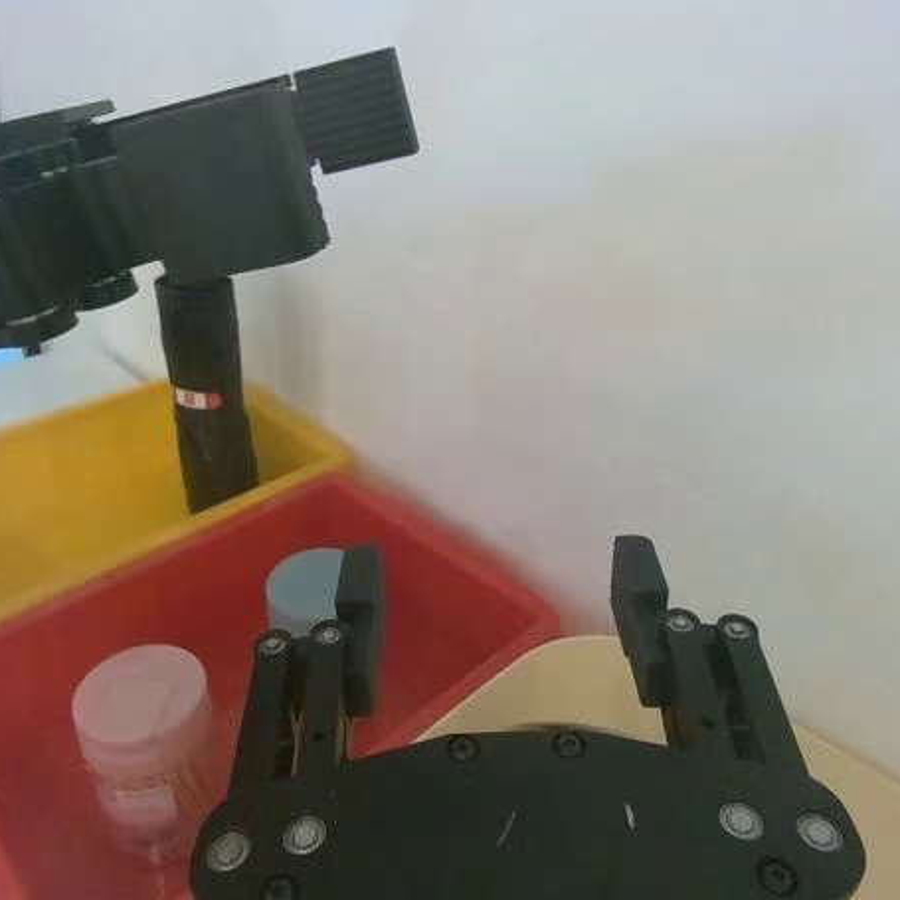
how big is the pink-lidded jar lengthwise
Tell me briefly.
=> The true length of the pink-lidded jar, not its pixel size, is 88 mm.
